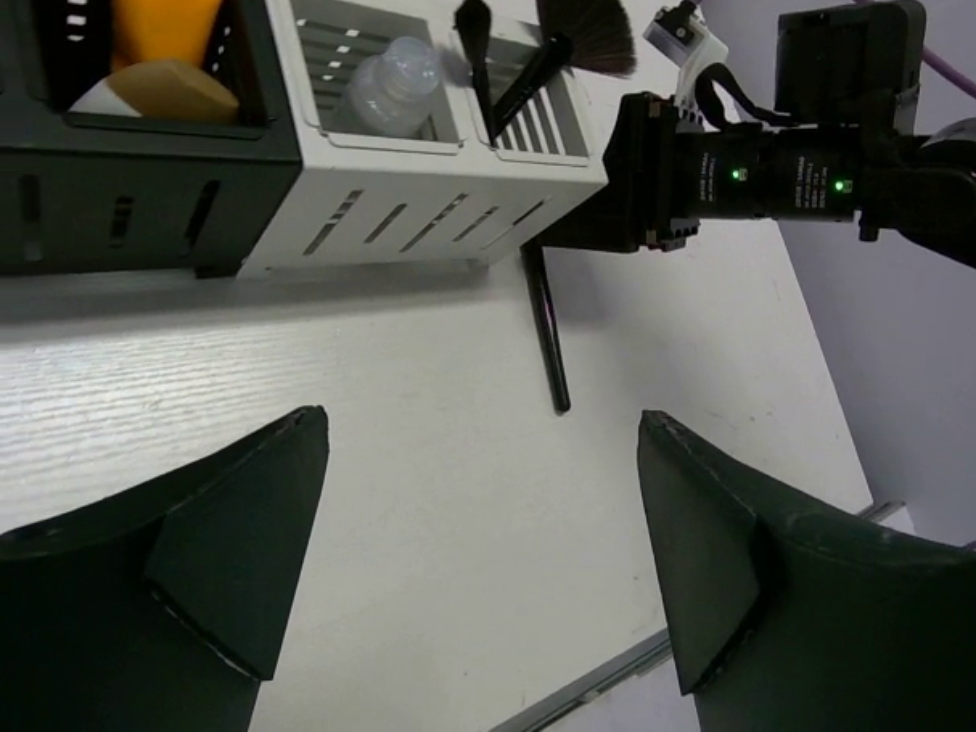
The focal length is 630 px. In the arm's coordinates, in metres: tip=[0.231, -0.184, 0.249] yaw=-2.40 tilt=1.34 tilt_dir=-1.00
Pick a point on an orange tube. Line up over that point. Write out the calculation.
Orange tube: pixel (161, 5)
Where the gripper would land: (225, 527)
Offset right in the image ≈ -0.089 m
Offset up in the image ≈ 0.190 m
Image right, in the arm's axes = (cos(yaw), sin(yaw)) = (cos(-2.40), sin(-2.40)) = (-0.737, -0.675)
Image up, in the arm's axes = (-sin(yaw), cos(yaw)) = (0.675, -0.737)
Move = offset right × image right + offset up × image up = -0.089 × (-0.737, -0.675) + 0.190 × (0.675, -0.737) = (0.194, -0.080) m
Goal = tip + move = (0.231, -0.184) + (0.194, -0.080) = (0.425, -0.264) m
Distance to move = √(0.194² + (-0.080)²) = 0.210 m
Lined up before the move (within 0.02 m)? 0.210 ≥ 0.02, so no
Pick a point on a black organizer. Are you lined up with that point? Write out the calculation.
Black organizer: pixel (143, 185)
Where the gripper would land: (225, 527)
Offset right in the image ≈ -0.077 m
Offset up in the image ≈ 0.111 m
Image right, in the arm's axes = (cos(yaw), sin(yaw)) = (cos(-2.40), sin(-2.40)) = (-0.737, -0.675)
Image up, in the arm's axes = (-sin(yaw), cos(yaw)) = (0.675, -0.737)
Move = offset right × image right + offset up × image up = -0.077 × (-0.737, -0.675) + 0.111 × (0.675, -0.737) = (0.132, -0.030) m
Goal = tip + move = (0.231, -0.184) + (0.132, -0.030) = (0.363, -0.214) m
Distance to move = √(0.132² + (-0.030)²) = 0.135 m
Lined up (within 0.02 m)? 0.135 ≥ 0.02, so no
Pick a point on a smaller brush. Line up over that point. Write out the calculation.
Smaller brush: pixel (471, 26)
Where the gripper would land: (225, 527)
Offset right in the image ≈ 0.036 m
Offset up in the image ≈ 0.221 m
Image right, in the arm's axes = (cos(yaw), sin(yaw)) = (cos(-2.40), sin(-2.40)) = (-0.737, -0.675)
Image up, in the arm's axes = (-sin(yaw), cos(yaw)) = (0.675, -0.737)
Move = offset right × image right + offset up × image up = 0.036 × (-0.737, -0.675) + 0.221 × (0.675, -0.737) = (0.123, -0.187) m
Goal = tip + move = (0.231, -0.184) + (0.123, -0.187) = (0.354, -0.371) m
Distance to move = √(0.123² + (-0.187)²) = 0.224 m
Lined up before the move (within 0.02 m)? 0.224 ≥ 0.02, so no
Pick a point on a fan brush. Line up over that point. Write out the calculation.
Fan brush: pixel (579, 12)
Where the gripper would land: (225, 527)
Offset right in the image ≈ 0.108 m
Offset up in the image ≈ 0.284 m
Image right, in the arm's axes = (cos(yaw), sin(yaw)) = (cos(-2.40), sin(-2.40)) = (-0.737, -0.675)
Image up, in the arm's axes = (-sin(yaw), cos(yaw)) = (0.675, -0.737)
Move = offset right × image right + offset up × image up = 0.108 × (-0.737, -0.675) + 0.284 × (0.675, -0.737) = (0.112, -0.282) m
Goal = tip + move = (0.231, -0.184) + (0.112, -0.282) = (0.343, -0.466) m
Distance to move = √(0.112² + (-0.282)²) = 0.303 m
Lined up before the move (within 0.02 m)? 0.303 ≥ 0.02, so no
